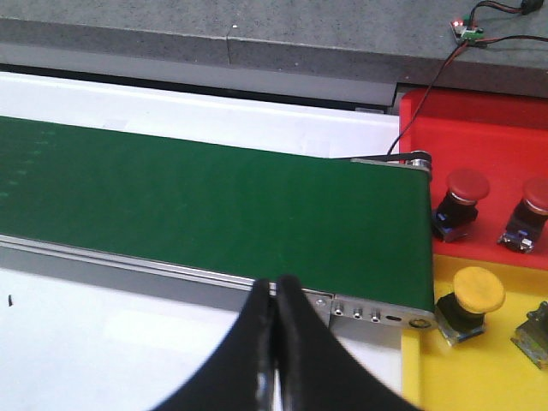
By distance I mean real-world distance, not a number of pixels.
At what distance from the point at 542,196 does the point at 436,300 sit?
0.13 meters

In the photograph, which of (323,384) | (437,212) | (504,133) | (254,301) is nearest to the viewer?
(323,384)

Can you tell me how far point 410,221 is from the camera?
0.38 metres

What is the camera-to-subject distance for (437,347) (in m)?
0.37

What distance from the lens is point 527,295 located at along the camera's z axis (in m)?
0.40

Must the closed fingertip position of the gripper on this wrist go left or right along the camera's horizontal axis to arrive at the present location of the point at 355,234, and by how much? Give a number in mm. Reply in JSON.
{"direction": "right", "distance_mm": 71}

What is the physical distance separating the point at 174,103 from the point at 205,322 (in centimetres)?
33.8

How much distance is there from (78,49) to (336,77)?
1.182 ft

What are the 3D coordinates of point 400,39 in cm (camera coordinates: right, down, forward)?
(15.9, -19.2, 52.2)

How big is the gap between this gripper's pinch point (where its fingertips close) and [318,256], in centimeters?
24.2

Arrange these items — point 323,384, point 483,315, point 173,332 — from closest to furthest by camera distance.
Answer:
point 323,384, point 483,315, point 173,332

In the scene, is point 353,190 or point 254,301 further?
point 353,190

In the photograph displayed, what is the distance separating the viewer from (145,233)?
37.5 centimetres

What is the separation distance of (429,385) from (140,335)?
25.5cm

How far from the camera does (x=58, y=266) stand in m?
0.44

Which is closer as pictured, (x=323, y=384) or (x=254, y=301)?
(x=323, y=384)

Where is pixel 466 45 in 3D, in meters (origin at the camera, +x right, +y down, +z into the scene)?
(0.231, -0.178, 0.505)

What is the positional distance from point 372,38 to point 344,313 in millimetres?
351

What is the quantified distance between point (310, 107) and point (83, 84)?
1.129 ft

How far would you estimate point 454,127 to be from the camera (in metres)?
0.55

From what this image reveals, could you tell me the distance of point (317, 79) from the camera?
22.23 inches

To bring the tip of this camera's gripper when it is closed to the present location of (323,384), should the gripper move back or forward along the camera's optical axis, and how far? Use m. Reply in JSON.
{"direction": "back", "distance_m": 0.050}

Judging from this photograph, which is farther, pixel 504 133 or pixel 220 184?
pixel 504 133

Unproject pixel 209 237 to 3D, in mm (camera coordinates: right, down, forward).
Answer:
(-54, 37, 370)

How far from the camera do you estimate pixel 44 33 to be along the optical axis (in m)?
0.59

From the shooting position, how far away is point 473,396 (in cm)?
34.5

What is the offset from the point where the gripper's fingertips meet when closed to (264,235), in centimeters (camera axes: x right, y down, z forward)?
(-0.9, 0.3, 25.4)
